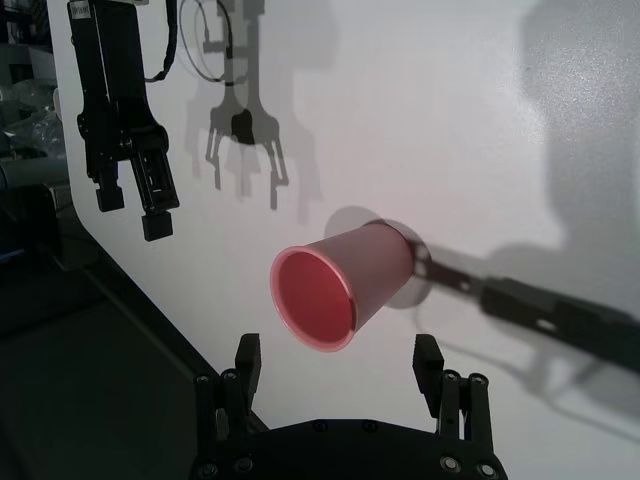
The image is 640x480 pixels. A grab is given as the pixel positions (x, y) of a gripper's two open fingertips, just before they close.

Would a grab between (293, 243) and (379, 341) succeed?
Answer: Yes

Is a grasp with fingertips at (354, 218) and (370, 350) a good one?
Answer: Yes

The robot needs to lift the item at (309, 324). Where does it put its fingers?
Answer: [[303, 223], [374, 344]]

